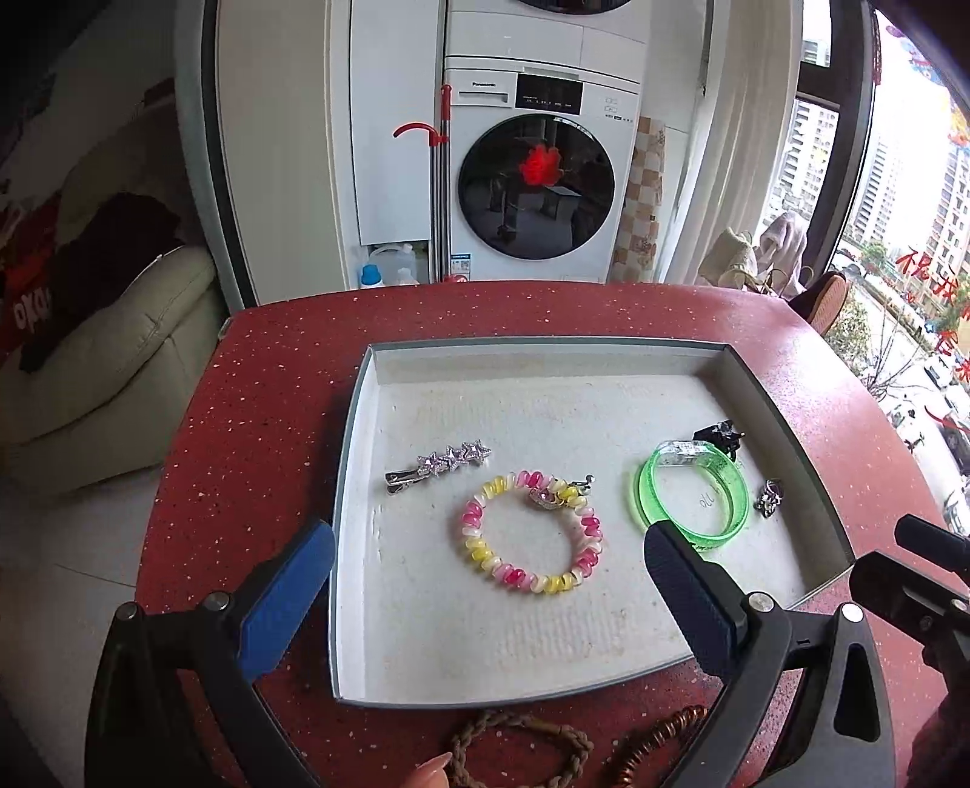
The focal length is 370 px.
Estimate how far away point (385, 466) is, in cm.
21.6
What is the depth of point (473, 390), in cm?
26.2
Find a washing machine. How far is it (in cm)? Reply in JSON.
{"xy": [540, 137], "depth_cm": 86.4}
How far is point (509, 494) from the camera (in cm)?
20.5
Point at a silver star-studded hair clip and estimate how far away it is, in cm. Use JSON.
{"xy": [436, 464], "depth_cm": 21.1}
